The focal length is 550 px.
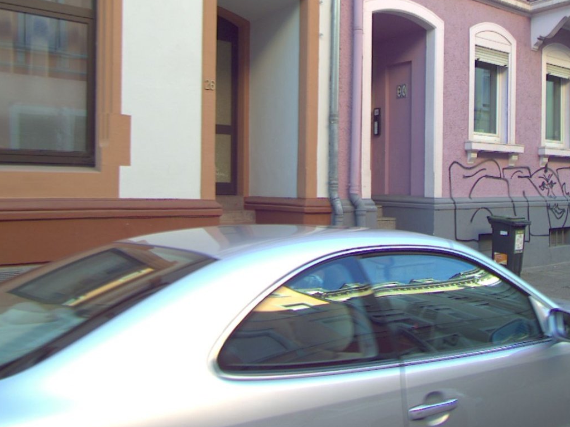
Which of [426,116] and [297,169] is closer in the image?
[297,169]

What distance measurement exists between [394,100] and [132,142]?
480 cm

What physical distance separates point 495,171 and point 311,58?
4.20 m

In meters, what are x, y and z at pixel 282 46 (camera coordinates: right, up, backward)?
(-0.03, 2.10, -7.06)

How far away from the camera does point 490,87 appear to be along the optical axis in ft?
31.0

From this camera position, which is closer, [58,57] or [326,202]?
[326,202]

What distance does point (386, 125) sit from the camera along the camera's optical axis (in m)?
8.95

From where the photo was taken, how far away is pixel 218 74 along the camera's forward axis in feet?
25.3

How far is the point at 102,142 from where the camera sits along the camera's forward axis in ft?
17.3

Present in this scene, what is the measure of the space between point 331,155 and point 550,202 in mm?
5418

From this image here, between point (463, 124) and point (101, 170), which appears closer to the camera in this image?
point (101, 170)

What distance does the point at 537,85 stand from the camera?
32.0 feet

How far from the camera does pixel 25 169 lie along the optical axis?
4.86m

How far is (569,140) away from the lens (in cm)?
1055

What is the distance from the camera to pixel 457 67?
8.44m

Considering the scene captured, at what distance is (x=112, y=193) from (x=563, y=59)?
8880 millimetres

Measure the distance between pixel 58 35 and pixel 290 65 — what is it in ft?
15.7

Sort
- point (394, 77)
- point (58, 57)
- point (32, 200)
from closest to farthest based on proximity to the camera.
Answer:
point (32, 200) → point (394, 77) → point (58, 57)

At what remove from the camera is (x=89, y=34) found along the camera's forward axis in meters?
5.40

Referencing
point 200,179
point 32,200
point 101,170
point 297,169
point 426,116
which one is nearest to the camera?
point 32,200

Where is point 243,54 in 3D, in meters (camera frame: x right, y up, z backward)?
(-0.59, 2.17, -7.71)

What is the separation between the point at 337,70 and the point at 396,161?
2304 mm

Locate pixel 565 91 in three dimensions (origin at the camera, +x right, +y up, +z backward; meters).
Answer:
(5.39, 2.26, -10.54)
